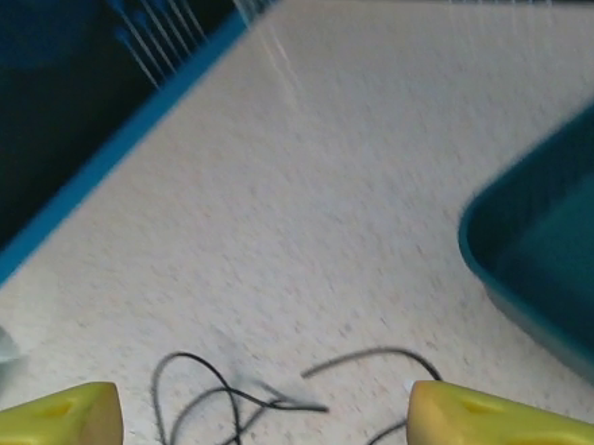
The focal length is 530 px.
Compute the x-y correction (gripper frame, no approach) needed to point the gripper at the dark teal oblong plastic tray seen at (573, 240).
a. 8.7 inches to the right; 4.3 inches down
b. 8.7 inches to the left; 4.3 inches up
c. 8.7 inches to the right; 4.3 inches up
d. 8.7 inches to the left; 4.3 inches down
a.
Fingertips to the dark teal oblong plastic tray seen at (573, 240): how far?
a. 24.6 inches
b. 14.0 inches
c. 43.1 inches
b.
